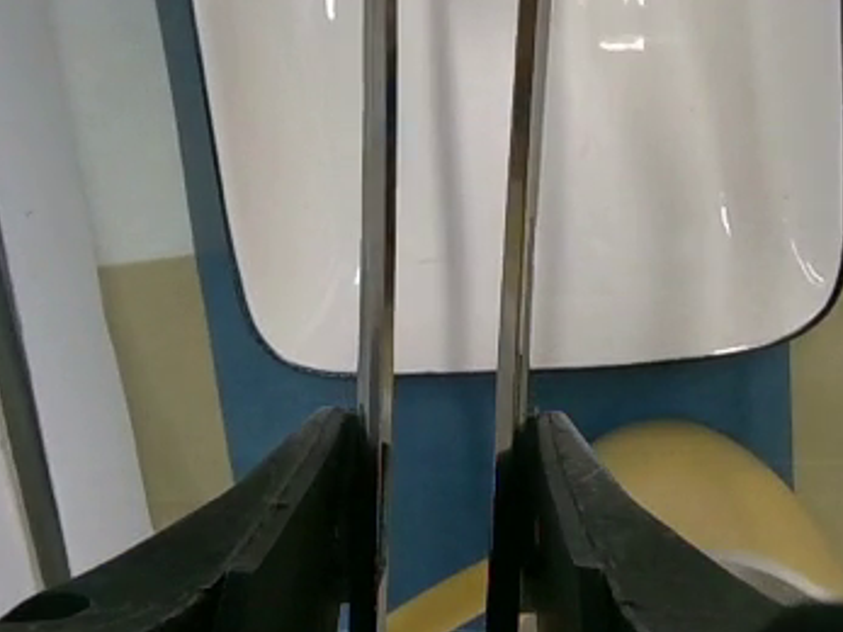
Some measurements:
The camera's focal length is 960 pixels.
to reach the plate at (696, 139) do the jaws go right?
Answer:
Yep
How far must the end effector move forward until its tips are level with the plate at (696, 139)?
Answer:
Around 0.100 m forward.
